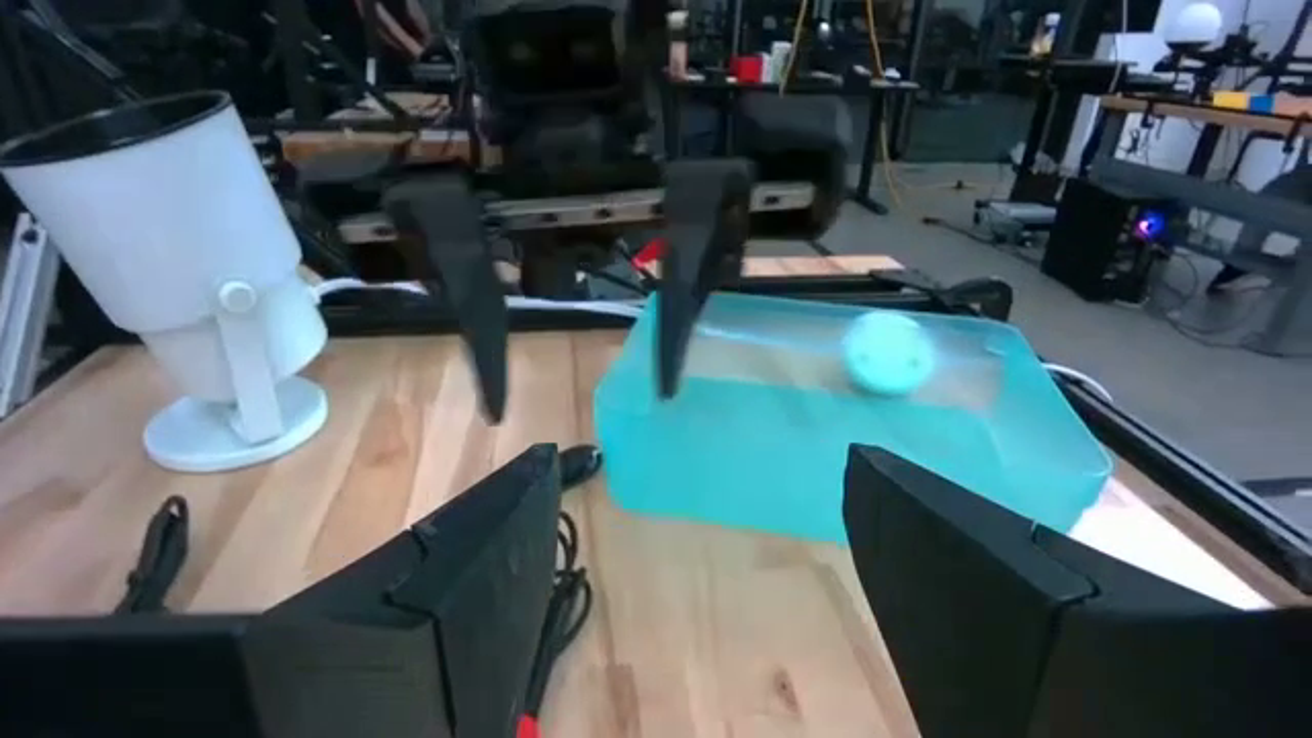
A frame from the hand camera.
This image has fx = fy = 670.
Prompt: Quick check: width of the pale ball? Report lengths in cm. No need to be exact.
Response: 6cm

Prompt: The pale ball — depth? Report lengths in cm. No need to be exact.
Response: 48cm

